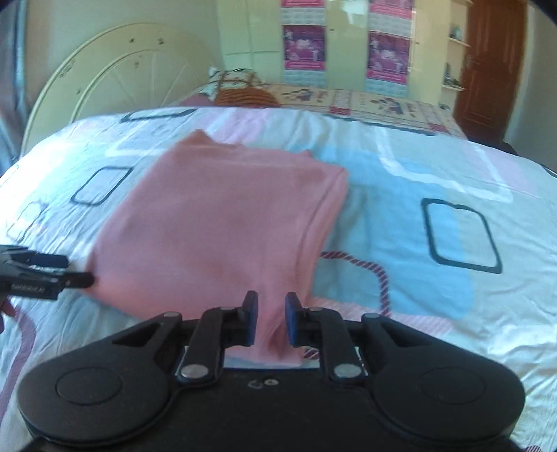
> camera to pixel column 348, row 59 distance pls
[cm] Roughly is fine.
I'd estimate 182 cm.
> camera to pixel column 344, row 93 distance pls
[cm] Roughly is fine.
I'd estimate 156 cm.
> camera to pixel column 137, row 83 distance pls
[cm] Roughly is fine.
I'd estimate 118 cm.
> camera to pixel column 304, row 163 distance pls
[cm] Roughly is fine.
I'd estimate 32 cm.
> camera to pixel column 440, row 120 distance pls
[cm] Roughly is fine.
I'd estimate 125 cm.
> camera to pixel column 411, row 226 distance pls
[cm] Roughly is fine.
I'd estimate 27 cm.
